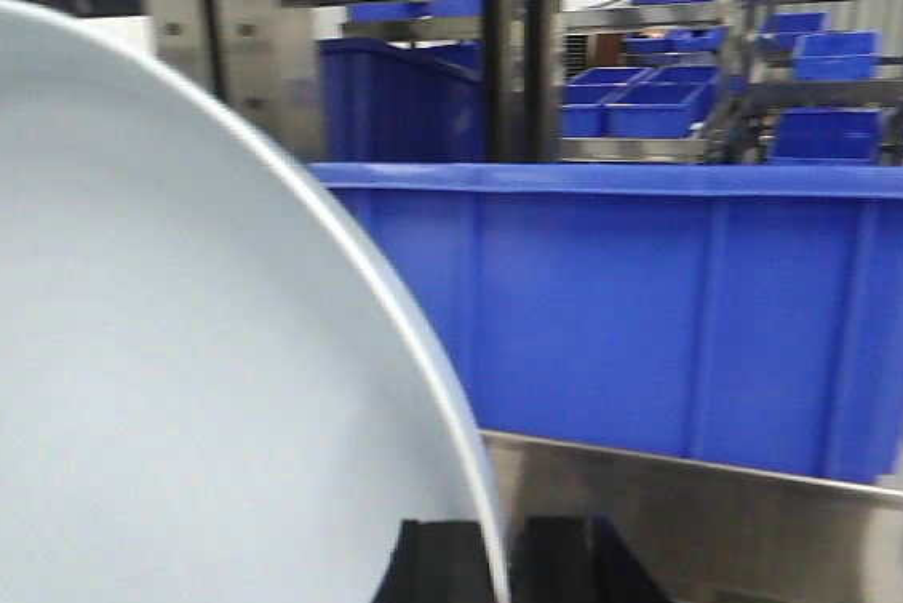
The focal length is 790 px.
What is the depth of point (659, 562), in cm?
44.5
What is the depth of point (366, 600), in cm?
14.7
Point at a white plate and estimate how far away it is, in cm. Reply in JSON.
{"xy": [227, 407], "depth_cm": 15.2}
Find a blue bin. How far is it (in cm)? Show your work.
Position in the image: (713, 312)
Endpoints: (638, 449), (642, 166)
Apparent size = √((642 - 638)² + (449 - 166)²) = 283 px
True size ≈ 15.5 cm
Depth = focal length × true size / apparent size = 790 × 15.5 / 283 = 43.3 cm
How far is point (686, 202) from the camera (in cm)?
39.4
